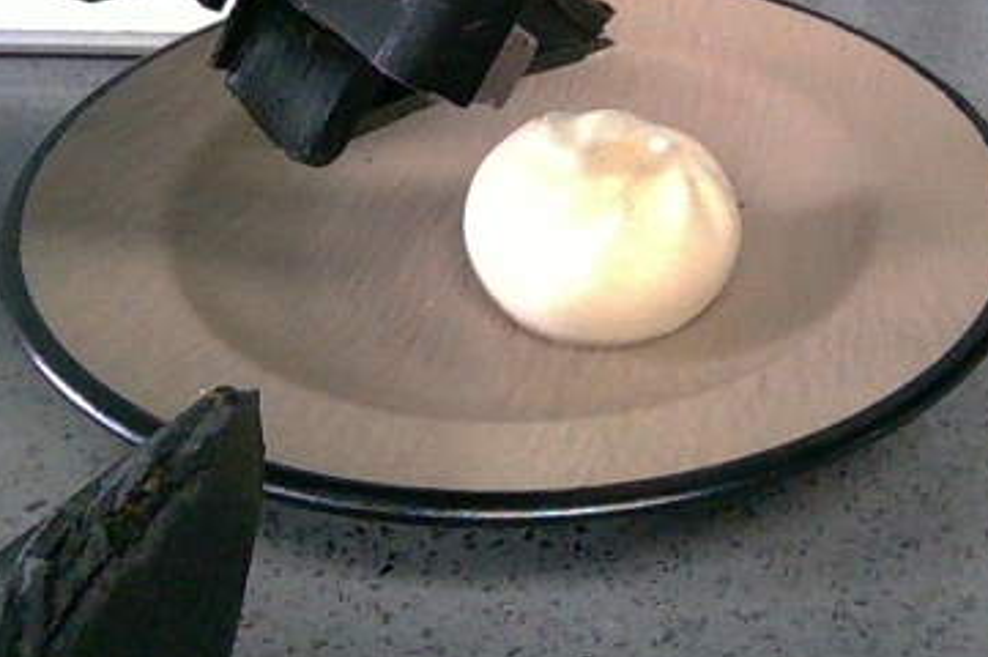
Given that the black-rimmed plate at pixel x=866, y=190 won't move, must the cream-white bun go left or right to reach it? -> Right.
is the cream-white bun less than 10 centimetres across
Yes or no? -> Yes.
